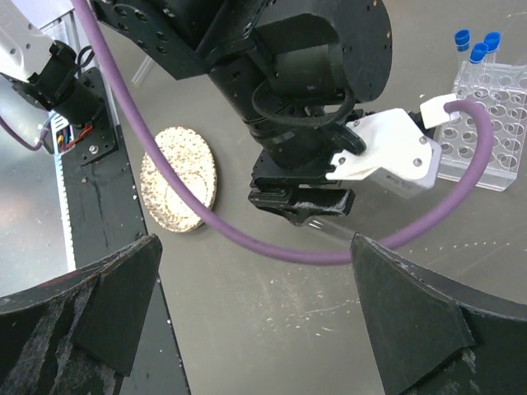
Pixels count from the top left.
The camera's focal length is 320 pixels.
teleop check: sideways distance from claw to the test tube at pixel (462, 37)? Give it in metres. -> 0.181 m to the right
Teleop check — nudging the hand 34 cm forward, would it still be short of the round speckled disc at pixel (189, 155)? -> no
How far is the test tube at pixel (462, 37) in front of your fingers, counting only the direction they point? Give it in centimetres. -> 21.1 cm
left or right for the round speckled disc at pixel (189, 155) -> left
